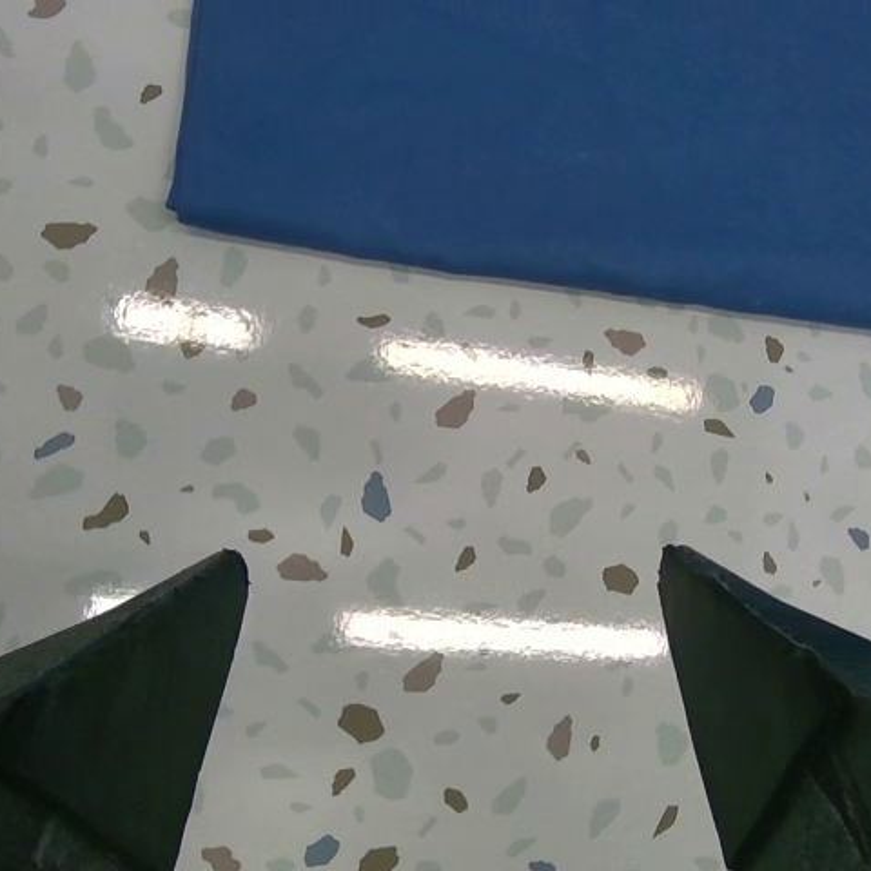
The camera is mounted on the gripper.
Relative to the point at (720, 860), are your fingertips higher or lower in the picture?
In the picture, the fingertips appear higher than the point at (720, 860).
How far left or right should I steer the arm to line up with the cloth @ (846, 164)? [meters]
My estimate is 0.194 m to the right.
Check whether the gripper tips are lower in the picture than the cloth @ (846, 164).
Yes.
